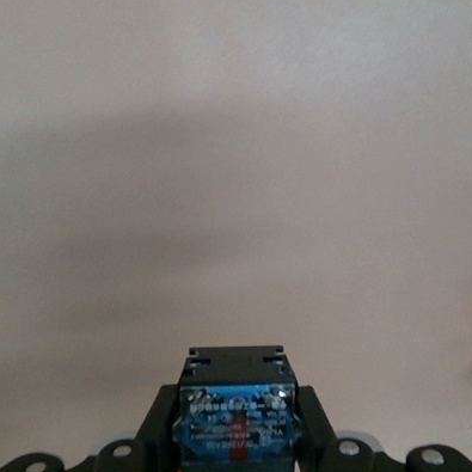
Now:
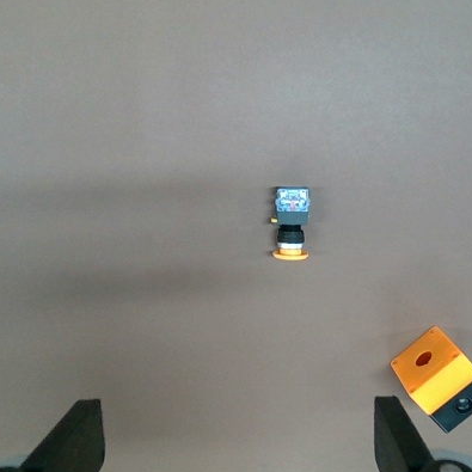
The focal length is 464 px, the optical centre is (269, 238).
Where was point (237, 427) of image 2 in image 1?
hidden
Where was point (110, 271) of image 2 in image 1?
[161, 298]
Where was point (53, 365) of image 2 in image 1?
[108, 404]
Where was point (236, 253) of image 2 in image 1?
[303, 263]
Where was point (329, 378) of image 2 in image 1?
[414, 383]
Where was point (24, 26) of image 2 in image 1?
[20, 18]
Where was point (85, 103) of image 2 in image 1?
[108, 106]
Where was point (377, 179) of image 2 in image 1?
[463, 161]
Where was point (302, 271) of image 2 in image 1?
[380, 274]
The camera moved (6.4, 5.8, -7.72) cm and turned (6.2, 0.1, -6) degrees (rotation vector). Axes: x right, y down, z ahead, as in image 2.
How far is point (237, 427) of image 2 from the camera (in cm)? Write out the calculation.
Match in image 1: hidden, so can't triangulate
Depth ≈ 56.7 cm
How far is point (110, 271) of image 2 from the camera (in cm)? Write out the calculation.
Match in image 1: (161, 298)
Lens distortion: small
With the camera's turn undone = (161, 298) rotated by (-6.2, -0.1, 6) degrees = (150, 338)
Disparity in y = 338 - 271 = 67 px
Pixels from centre = 338 - 238 = 100 px
Depth = (focal length · move down - pixels from centre · move ahead) / disparity = (464 · 5.8 - 100 · (-7.72)) / 67 = (2691.2 - (-772)) / 67 = 3463.2 / 67 = 51.7 cm
